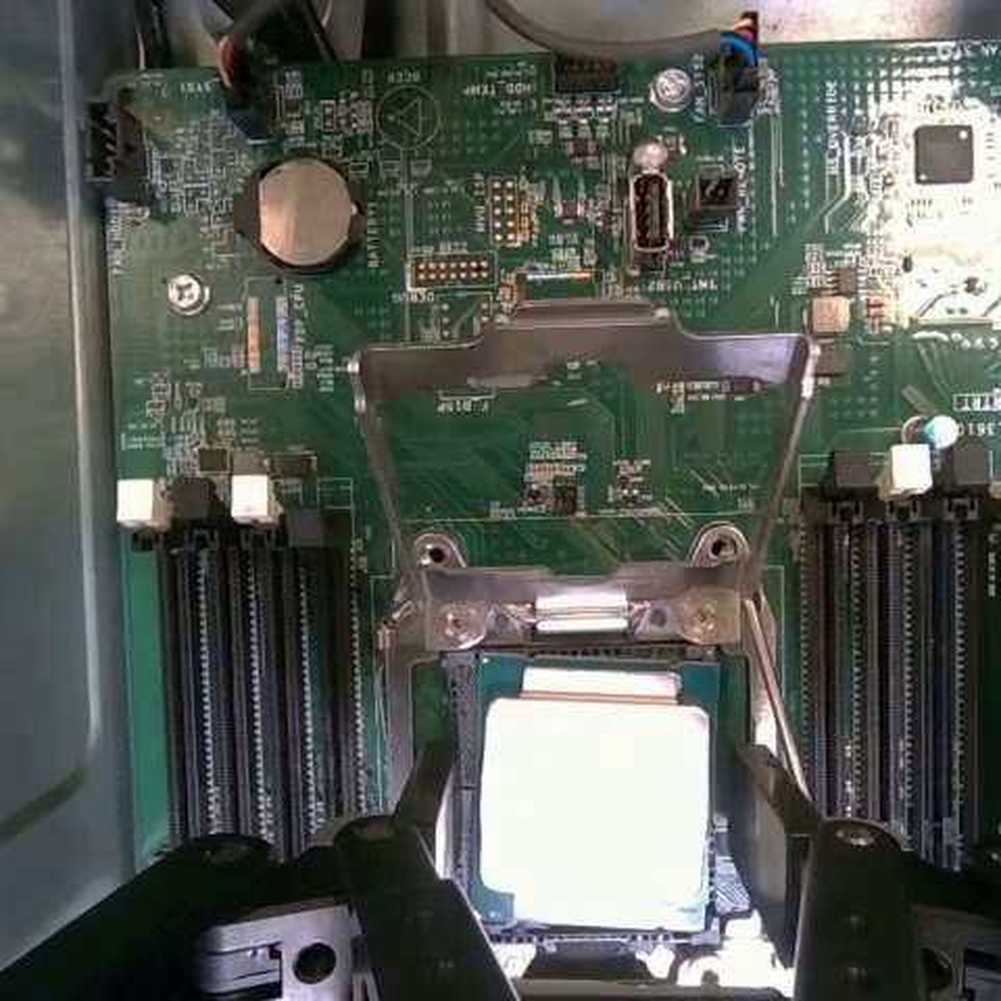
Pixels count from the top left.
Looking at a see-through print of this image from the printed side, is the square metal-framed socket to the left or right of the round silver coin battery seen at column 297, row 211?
Right.
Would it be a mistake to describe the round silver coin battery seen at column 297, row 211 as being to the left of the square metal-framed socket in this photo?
No.
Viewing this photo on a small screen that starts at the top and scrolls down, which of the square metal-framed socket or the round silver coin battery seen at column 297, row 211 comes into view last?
The square metal-framed socket.
